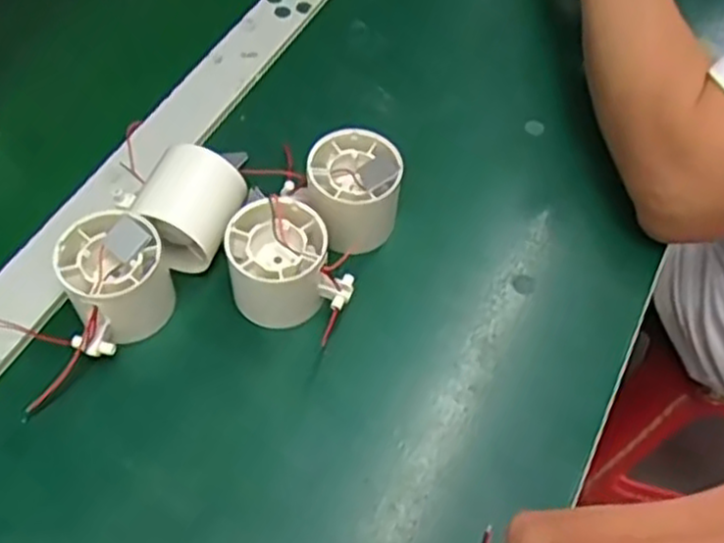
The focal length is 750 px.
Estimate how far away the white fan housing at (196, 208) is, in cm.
43.3
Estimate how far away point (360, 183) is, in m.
0.422
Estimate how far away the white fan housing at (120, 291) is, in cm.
40.9
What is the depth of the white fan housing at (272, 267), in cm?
41.7
